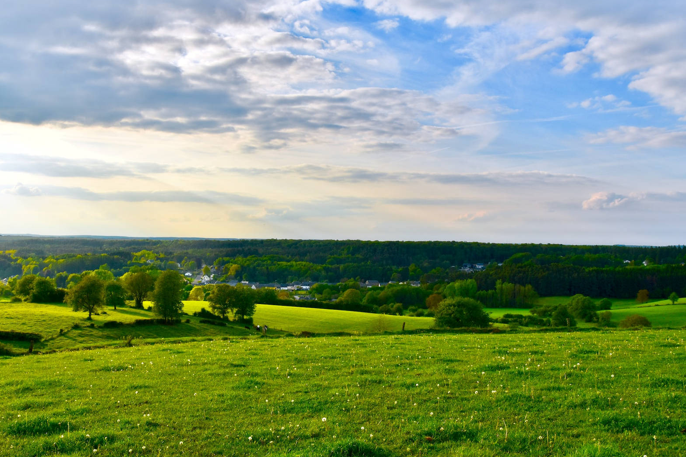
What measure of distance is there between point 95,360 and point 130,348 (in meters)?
6.22

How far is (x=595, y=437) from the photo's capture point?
30.4 feet

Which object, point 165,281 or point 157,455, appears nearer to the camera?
point 157,455

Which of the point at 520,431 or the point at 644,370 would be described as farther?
the point at 644,370

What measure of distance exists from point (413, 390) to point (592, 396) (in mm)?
4272

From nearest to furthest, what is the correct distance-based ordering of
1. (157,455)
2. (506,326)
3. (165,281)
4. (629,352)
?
(157,455) < (629,352) < (506,326) < (165,281)

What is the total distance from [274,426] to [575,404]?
702 cm

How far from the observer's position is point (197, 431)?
32.2 feet

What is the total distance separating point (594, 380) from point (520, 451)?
583cm

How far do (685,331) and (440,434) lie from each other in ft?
78.9

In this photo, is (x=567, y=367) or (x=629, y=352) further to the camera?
(x=629, y=352)

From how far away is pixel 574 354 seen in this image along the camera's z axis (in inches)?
684

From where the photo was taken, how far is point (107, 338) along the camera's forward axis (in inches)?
1879

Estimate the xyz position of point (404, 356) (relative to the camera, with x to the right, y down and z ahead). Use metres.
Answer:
(2.39, 5.03, 18.30)

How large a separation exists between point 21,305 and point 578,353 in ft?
289

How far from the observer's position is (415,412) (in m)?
10.9

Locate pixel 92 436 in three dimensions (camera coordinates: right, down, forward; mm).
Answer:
(-5253, 4372, 9395)

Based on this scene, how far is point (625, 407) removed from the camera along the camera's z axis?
10.8m

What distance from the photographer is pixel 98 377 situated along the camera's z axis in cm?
1533

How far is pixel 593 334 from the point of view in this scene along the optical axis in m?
25.6

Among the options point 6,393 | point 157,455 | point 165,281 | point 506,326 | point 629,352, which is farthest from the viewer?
point 165,281

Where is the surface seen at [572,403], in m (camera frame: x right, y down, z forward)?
(5.36, 4.11, 11.23)

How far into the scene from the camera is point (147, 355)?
20.6 metres
